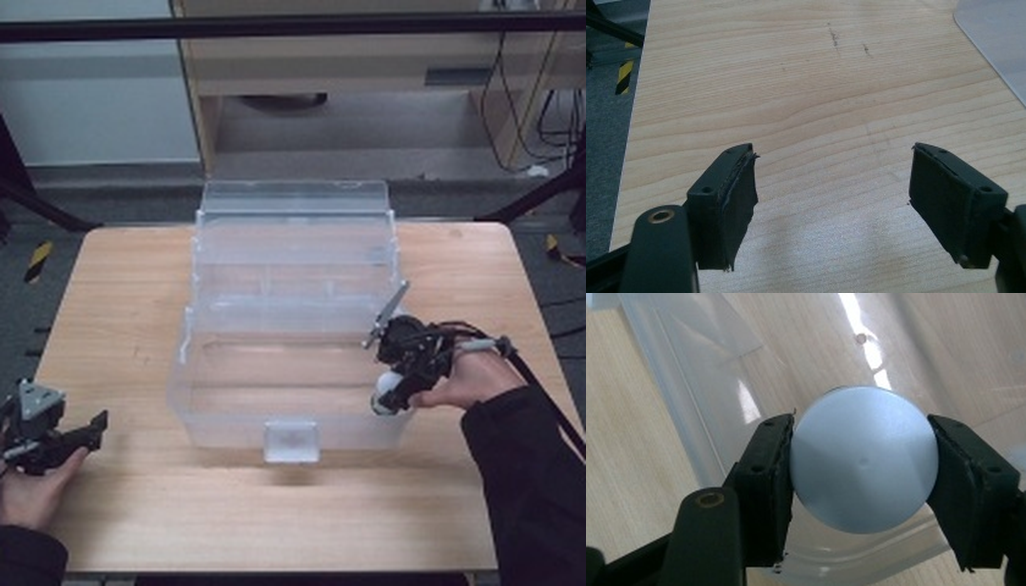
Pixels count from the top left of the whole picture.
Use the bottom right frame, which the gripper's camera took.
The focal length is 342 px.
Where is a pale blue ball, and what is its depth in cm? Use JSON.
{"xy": [862, 460], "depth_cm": 8.2}
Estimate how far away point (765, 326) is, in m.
0.19
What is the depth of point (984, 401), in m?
0.20
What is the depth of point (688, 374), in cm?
19.4
